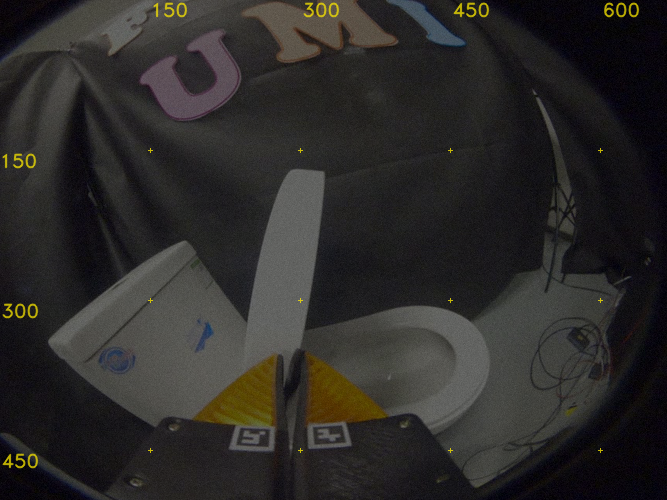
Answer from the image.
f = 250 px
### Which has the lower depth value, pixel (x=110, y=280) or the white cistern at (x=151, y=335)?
white cistern at (x=151, y=335)

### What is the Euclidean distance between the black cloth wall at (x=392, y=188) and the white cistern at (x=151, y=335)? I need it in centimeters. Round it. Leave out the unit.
65

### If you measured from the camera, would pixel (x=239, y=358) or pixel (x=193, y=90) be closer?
pixel (x=239, y=358)

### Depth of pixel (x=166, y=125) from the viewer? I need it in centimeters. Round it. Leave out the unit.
54

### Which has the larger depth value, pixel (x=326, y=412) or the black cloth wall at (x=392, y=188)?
black cloth wall at (x=392, y=188)

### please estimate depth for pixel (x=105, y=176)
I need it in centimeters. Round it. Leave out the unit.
49

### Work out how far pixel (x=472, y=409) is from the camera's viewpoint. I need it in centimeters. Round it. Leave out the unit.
53

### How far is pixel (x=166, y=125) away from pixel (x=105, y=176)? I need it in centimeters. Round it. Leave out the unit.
25

